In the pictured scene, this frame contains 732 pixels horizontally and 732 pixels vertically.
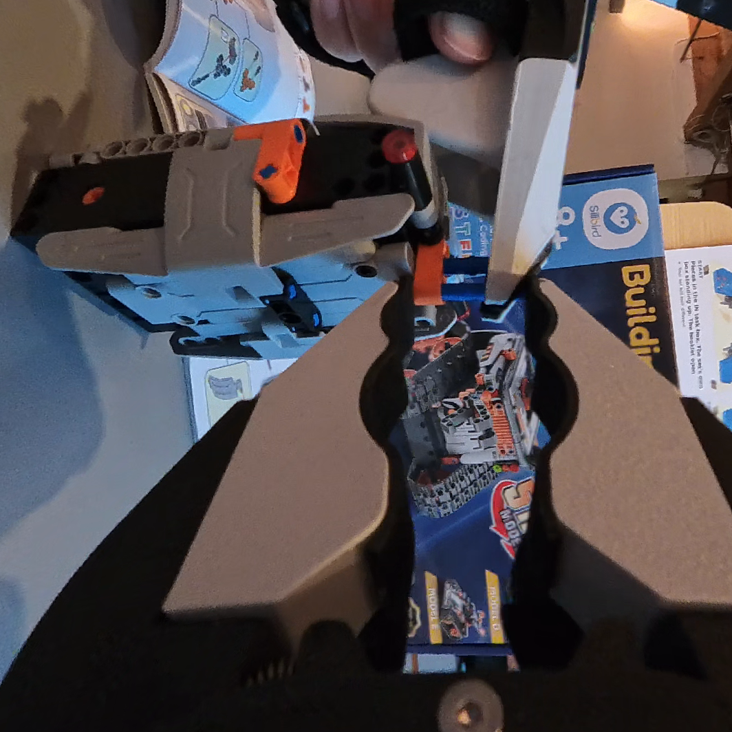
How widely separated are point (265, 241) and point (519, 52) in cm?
8.2

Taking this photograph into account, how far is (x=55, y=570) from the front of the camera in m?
0.177

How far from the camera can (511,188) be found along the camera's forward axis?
13.5 cm

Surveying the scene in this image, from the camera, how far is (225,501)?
8.3cm

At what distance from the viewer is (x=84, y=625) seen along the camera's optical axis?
0.234ft

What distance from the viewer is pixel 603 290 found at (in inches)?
13.83

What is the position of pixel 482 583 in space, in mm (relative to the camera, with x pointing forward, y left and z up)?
(378, -85, -146)

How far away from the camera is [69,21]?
190mm

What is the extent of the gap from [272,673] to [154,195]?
124 millimetres

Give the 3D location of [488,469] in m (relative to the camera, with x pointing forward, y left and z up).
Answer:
(0.378, -0.090, -0.070)

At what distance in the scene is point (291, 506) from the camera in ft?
0.262

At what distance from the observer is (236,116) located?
0.271m

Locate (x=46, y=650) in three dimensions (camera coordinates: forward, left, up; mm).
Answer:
(70, 32, -30)

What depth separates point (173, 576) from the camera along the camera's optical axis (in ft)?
0.244
